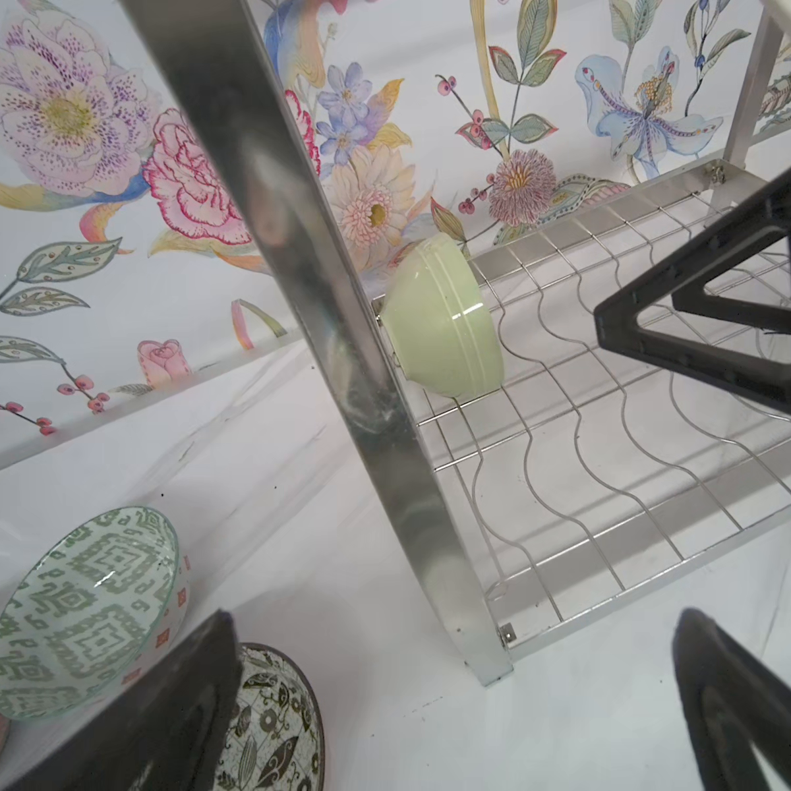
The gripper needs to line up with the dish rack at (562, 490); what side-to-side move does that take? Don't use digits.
eighty-one millimetres right
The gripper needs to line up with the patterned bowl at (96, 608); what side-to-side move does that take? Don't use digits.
two hundred fifty-seven millimetres left
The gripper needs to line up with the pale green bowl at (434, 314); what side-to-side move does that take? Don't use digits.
eleven millimetres left
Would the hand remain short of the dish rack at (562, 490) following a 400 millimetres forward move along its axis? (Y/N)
N
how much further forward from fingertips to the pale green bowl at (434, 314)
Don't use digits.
two hundred ten millimetres
